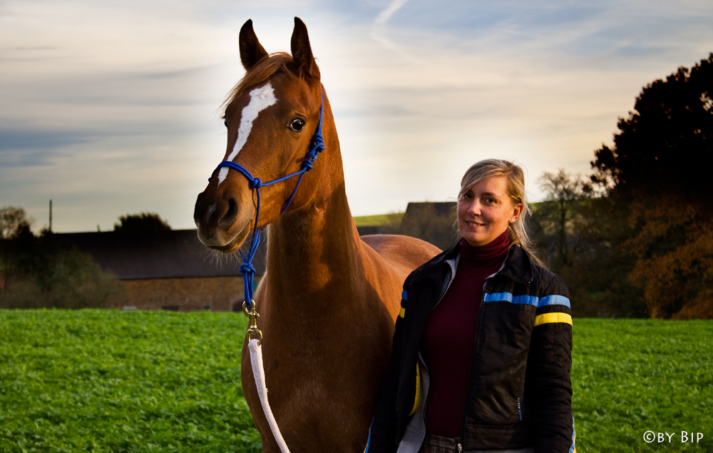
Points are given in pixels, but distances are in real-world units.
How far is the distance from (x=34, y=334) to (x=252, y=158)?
42.1 ft

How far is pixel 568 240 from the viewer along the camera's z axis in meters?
30.3

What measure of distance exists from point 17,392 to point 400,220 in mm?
28618

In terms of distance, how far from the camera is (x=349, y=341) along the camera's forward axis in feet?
9.32

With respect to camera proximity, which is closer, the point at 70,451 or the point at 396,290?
the point at 396,290

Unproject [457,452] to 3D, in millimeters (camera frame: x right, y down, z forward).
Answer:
(401, 899, 2330)

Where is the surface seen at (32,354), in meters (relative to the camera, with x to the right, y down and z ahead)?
(-6.13, 2.43, 11.09)

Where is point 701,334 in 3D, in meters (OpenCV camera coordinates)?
(9.00, 2.83, 15.30)

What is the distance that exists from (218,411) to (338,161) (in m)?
5.66

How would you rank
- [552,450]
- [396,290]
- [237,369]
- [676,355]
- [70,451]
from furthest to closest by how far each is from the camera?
[676,355] > [237,369] > [70,451] > [396,290] > [552,450]

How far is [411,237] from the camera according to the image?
652 centimetres

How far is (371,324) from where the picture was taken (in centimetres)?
297

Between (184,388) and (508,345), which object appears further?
(184,388)

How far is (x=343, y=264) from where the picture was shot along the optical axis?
2.89 m

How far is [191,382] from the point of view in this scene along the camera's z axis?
9.49m

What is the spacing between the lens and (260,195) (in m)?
2.41

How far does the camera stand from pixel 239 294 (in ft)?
140

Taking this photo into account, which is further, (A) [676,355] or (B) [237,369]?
(A) [676,355]

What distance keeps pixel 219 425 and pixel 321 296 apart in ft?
16.3

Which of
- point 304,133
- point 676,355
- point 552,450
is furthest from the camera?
point 676,355

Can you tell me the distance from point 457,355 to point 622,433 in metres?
5.80

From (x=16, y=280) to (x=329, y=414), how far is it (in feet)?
120

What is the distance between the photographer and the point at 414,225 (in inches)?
1244
